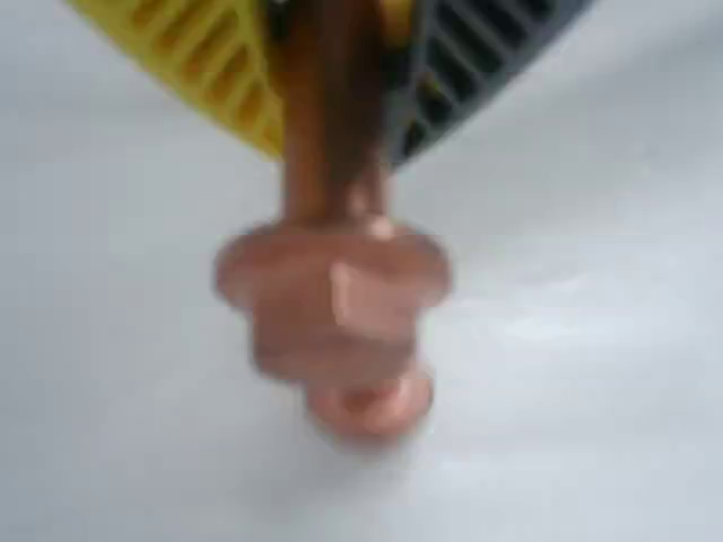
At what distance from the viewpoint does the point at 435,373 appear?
0.629 feet

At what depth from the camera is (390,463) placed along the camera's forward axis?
0.656 feet

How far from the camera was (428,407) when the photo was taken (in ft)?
0.634
